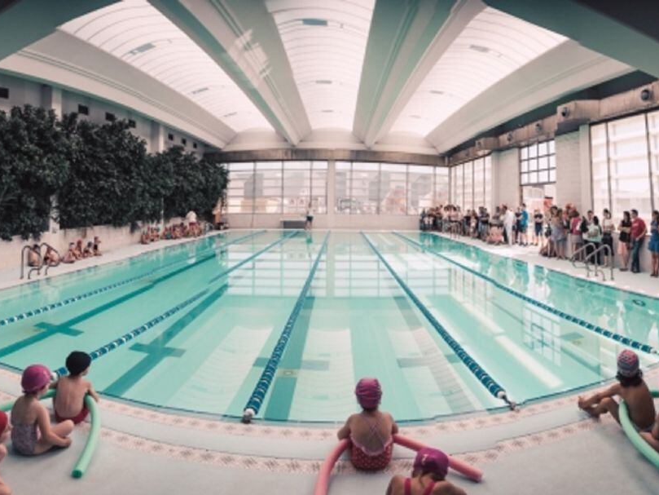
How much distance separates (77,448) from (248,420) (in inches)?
34.3

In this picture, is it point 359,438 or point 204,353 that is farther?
point 204,353

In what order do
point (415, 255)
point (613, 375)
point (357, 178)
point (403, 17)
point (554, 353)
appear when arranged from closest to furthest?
point (613, 375), point (554, 353), point (403, 17), point (415, 255), point (357, 178)

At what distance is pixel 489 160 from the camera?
14467 mm

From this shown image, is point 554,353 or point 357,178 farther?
point 357,178

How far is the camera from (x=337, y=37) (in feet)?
25.5

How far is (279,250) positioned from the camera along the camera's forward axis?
10949mm

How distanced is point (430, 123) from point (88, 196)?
12.7m

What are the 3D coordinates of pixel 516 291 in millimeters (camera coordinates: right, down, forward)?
(2973, 701, 5857)

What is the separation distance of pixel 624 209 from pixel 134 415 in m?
10.6

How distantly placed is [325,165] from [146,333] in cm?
1595

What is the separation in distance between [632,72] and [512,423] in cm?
887

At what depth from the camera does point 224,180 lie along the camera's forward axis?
17.0m

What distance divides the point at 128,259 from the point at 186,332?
598 centimetres

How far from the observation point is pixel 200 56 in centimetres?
886

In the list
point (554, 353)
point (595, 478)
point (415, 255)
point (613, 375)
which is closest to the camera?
point (595, 478)

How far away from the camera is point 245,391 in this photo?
9.20 ft

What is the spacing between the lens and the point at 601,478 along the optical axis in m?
1.64

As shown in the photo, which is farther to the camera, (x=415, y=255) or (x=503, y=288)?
(x=415, y=255)

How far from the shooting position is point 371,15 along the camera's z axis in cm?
642

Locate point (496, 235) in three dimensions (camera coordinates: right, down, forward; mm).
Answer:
(5622, -413, 12368)

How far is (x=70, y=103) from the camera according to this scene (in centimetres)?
943

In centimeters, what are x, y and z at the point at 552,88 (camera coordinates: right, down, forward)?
(528, -376, 869)
